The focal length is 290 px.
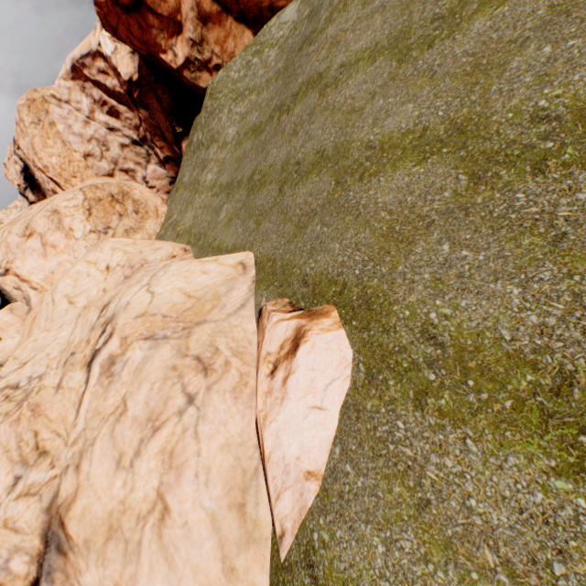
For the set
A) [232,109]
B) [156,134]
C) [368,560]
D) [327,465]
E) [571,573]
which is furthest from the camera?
[156,134]

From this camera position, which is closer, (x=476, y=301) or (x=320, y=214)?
(x=476, y=301)

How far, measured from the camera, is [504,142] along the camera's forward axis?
3959 millimetres

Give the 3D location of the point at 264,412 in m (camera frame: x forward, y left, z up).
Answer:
(4.71, 0.46, -1.92)

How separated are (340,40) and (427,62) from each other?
16.8ft

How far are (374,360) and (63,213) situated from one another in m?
26.3

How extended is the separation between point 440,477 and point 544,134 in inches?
165

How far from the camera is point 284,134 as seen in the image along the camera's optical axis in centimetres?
1052

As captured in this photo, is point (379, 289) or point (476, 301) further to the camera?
point (379, 289)

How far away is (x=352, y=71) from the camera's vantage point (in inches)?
318

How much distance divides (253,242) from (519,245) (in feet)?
24.2

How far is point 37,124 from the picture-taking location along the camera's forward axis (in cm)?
5006

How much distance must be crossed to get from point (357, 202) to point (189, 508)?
6.10m

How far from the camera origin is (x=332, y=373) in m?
4.39

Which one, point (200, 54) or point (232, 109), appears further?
point (200, 54)

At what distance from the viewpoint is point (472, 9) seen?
18.0 feet

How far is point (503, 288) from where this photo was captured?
328cm

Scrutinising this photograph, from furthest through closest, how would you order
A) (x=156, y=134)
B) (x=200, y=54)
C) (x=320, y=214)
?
1. (x=156, y=134)
2. (x=200, y=54)
3. (x=320, y=214)

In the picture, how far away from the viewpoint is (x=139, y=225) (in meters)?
23.9

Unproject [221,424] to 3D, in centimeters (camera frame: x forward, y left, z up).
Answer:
(565, 139, -253)

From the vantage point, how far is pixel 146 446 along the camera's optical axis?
5723mm

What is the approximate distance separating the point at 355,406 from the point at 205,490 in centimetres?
306

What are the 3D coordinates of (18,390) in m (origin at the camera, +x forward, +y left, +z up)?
(9.52, 8.91, -3.17)
